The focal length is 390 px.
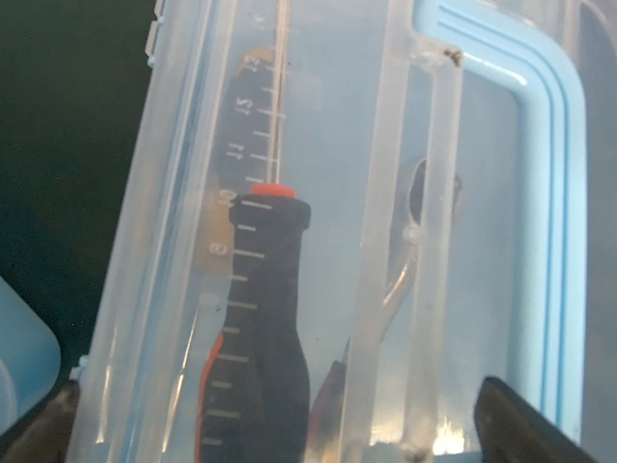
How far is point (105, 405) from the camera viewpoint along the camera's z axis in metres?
0.107

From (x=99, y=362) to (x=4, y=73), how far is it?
0.157 m

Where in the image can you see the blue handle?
(555, 209)

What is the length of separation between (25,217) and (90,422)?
0.123m

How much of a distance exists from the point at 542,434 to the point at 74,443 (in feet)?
0.337

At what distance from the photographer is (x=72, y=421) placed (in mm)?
89

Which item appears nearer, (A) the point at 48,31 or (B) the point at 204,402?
(B) the point at 204,402

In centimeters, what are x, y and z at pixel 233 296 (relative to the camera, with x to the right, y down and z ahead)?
(-2.1, 1.6, 10.8)

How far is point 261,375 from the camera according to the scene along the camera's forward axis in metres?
0.096

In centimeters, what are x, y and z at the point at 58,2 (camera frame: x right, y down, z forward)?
(-13.0, -11.1, 18.5)

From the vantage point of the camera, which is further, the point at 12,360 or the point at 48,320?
the point at 48,320

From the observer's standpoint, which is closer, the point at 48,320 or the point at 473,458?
the point at 473,458

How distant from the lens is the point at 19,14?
0.593 feet

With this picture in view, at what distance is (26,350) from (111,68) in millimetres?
129

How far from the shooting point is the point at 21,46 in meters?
0.181

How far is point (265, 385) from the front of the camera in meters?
0.095

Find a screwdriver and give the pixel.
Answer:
(264, 307)

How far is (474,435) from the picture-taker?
0.170m

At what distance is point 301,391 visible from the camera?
0.100 meters
